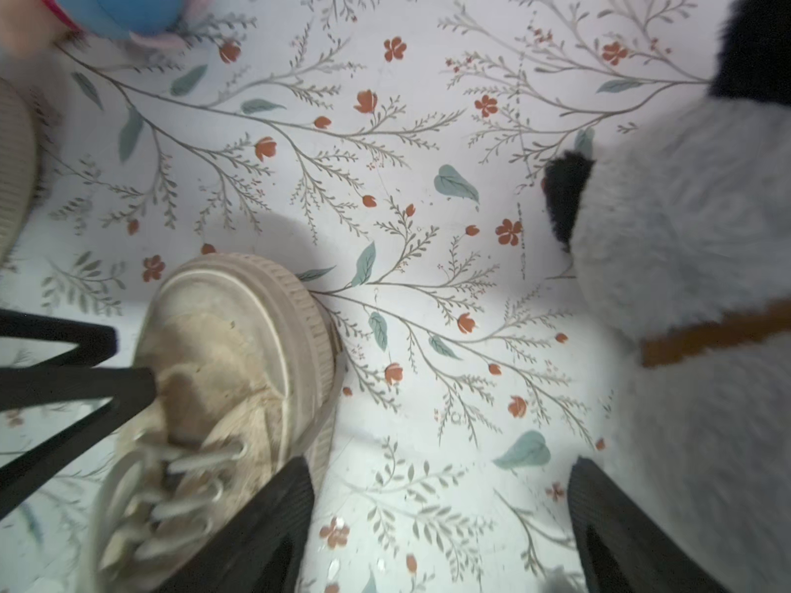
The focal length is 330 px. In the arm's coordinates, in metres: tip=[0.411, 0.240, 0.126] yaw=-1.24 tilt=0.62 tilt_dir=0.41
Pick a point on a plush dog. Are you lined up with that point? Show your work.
Plush dog: pixel (717, 223)
Spot straight below the gripper: (453, 409)
Error right in the image: about 0.096 m
Error up in the image: about 0.076 m
Image right, in the arm's axes = (cos(yaw), sin(yaw)) = (cos(-1.24), sin(-1.24)) = (0.325, -0.946)
Image up, in the arm's axes = (-sin(yaw), cos(yaw)) = (0.946, 0.325)
Move = error right * image right + error up * image up = 0.096 * (0.325, -0.946) + 0.076 * (0.946, 0.325) = (0.103, -0.066) m
New position = tip + move = (0.411, 0.240) + (0.103, -0.066) = (0.514, 0.174) m
Length of the move = sqrt(0.103^2 + (-0.066)^2) = 0.122 m
Lined up (within 0.02 m)? 0.122 >= 0.02, so no
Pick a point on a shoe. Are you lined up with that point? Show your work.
Shoe: pixel (235, 340)
Spot straight below the gripper: (453, 409)
Error right in the image: about -0.106 m
Error up in the image: about 0.037 m
Image right, in the arm's axes = (cos(yaw), sin(yaw)) = (cos(-1.24), sin(-1.24)) = (0.325, -0.946)
Image up, in the arm's axes = (-sin(yaw), cos(yaw)) = (0.946, 0.325)
Move = error right * image right + error up * image up = -0.106 * (0.325, -0.946) + 0.037 * (0.946, 0.325) = (0.001, 0.112) m
New position = tip + move = (0.411, 0.240) + (0.001, 0.112) = (0.412, 0.352) m
Length of the move = sqrt(0.001^2 + 0.112^2) = 0.112 m
Lined up (within 0.02 m)? 0.112 >= 0.02, so no
